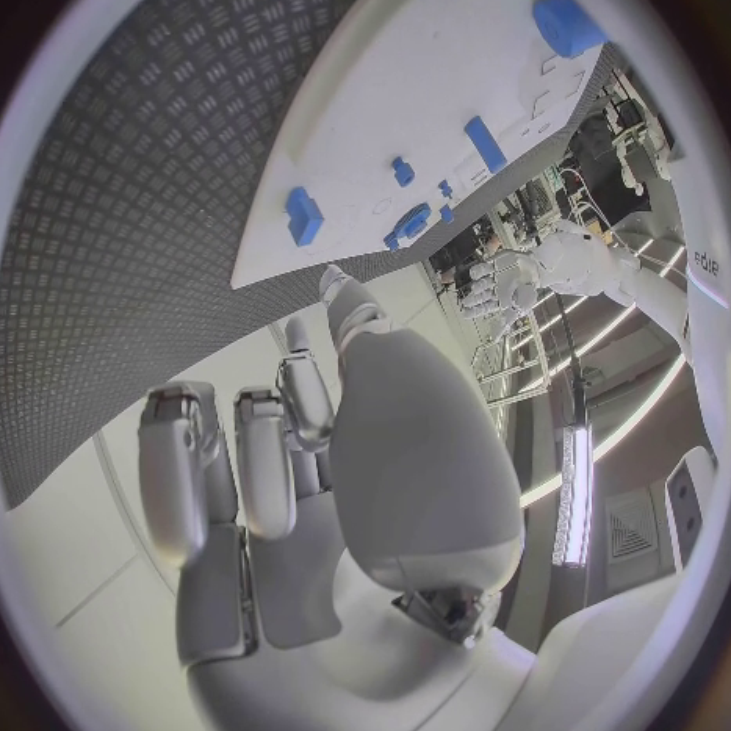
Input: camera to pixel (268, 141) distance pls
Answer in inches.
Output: approx. 2.8 inches
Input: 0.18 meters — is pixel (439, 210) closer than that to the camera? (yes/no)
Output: no
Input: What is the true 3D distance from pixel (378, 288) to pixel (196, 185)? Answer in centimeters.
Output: approx. 119.4 centimeters
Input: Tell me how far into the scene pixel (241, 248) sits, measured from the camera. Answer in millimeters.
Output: approx. 120 millimeters
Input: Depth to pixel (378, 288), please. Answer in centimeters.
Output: approx. 121.2 centimeters
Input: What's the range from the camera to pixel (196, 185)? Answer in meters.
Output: approx. 0.064 meters
